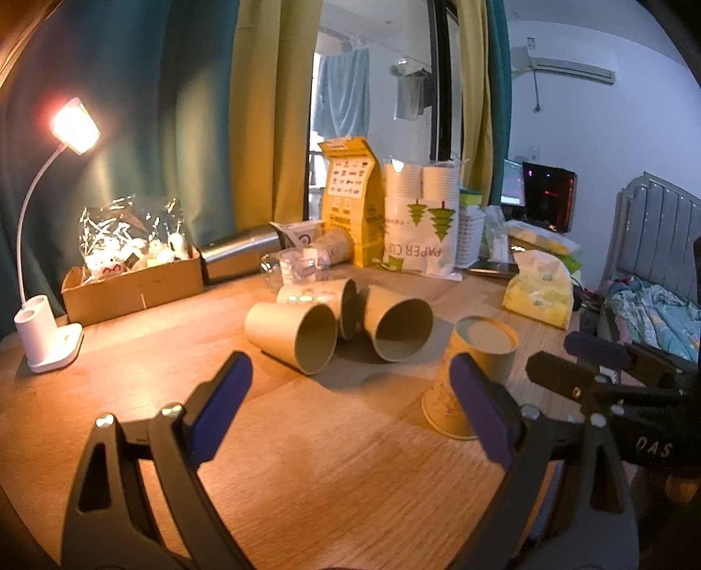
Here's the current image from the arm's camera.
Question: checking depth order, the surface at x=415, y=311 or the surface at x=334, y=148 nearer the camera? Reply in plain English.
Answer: In the depth comparison of the surface at x=415, y=311 and the surface at x=334, y=148, the closer one is the surface at x=415, y=311.

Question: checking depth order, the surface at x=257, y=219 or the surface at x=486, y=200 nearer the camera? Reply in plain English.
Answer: In the depth comparison of the surface at x=257, y=219 and the surface at x=486, y=200, the closer one is the surface at x=257, y=219.

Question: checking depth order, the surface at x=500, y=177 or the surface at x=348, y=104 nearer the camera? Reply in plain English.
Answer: In the depth comparison of the surface at x=500, y=177 and the surface at x=348, y=104, the closer one is the surface at x=500, y=177.

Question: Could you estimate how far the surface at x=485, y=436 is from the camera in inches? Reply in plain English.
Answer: The surface at x=485, y=436 lies at roughly 2.9 inches from the camera.

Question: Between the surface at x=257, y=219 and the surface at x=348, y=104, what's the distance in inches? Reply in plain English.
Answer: The actual distance between the surface at x=257, y=219 and the surface at x=348, y=104 is close to 50.8 inches.

